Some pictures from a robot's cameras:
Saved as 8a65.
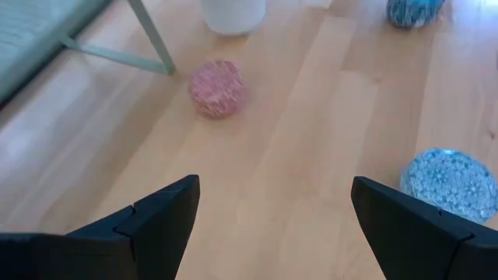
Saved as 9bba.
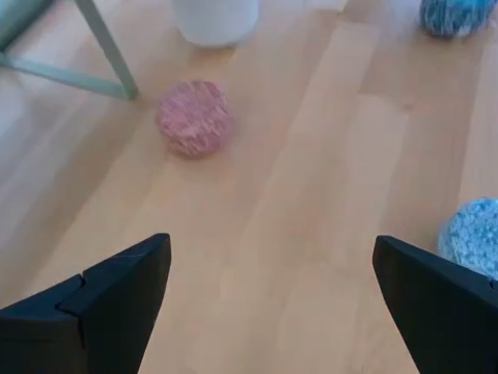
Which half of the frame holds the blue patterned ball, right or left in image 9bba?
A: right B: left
A

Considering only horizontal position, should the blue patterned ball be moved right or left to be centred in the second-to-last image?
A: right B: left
B

